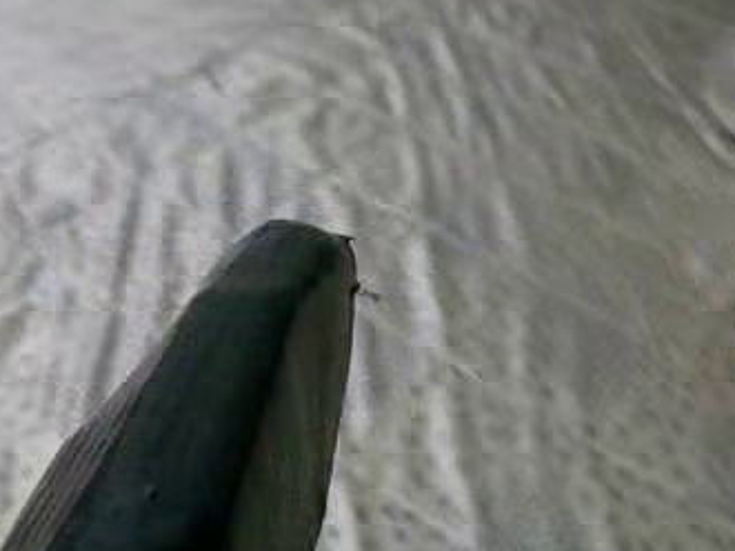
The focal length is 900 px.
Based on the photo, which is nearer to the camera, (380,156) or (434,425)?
(434,425)

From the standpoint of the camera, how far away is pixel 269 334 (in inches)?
3.00

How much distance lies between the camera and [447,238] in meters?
0.662

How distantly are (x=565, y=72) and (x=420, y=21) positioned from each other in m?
0.160

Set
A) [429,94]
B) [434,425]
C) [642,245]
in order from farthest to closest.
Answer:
[429,94]
[642,245]
[434,425]

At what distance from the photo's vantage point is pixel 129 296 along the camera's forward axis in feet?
2.032

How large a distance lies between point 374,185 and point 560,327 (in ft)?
0.632

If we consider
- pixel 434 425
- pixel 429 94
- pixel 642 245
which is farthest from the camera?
pixel 429 94

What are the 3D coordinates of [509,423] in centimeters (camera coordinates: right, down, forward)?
(8.6, 8.8, 54.3)

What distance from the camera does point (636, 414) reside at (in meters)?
0.548

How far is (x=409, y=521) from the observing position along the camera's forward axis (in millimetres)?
498

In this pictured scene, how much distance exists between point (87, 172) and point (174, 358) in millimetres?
676

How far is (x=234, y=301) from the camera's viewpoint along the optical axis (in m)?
0.080

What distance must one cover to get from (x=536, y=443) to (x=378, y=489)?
9.6cm

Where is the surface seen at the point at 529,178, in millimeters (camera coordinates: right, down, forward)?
(131, -77, 714)

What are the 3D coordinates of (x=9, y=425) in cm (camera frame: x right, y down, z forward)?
(-19.7, 8.2, 54.8)

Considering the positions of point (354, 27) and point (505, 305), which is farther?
point (354, 27)

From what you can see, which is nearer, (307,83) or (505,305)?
(505,305)

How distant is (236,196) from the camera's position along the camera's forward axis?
69.4 cm

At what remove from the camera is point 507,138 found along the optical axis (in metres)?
0.755

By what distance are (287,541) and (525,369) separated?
507 millimetres

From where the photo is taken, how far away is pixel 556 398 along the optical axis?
557 mm

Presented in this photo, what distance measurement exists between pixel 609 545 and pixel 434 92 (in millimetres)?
448
